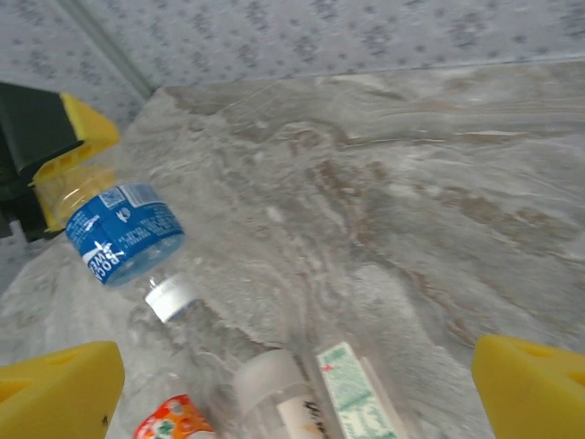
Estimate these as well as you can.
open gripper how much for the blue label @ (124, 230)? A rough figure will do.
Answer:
0.06m
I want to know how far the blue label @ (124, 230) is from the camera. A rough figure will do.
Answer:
0.21m
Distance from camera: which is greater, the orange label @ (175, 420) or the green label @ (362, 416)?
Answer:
the orange label
